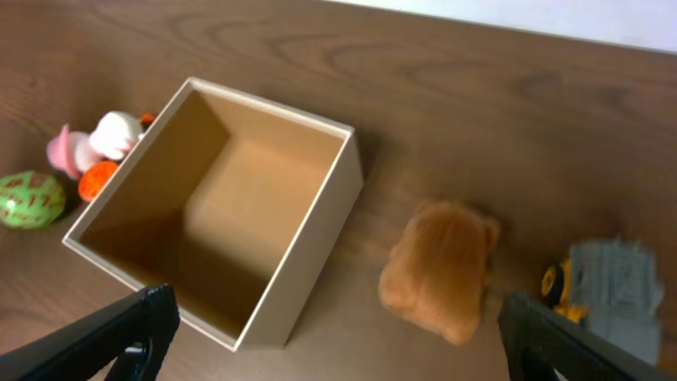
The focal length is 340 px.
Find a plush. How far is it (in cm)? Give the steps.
Pixel: (434, 275)
Opposite edges: (418, 324), (470, 210)
Apparent span = sqrt((470 - 418)^2 + (324 - 210)^2) = 125 px
True span ≈ 9.6 cm
Depth = focal length * true span / apparent span = 340 * 9.6 / 125 = 26.1 cm
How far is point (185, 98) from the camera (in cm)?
33.7
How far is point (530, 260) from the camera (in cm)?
31.3
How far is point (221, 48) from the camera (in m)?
0.502
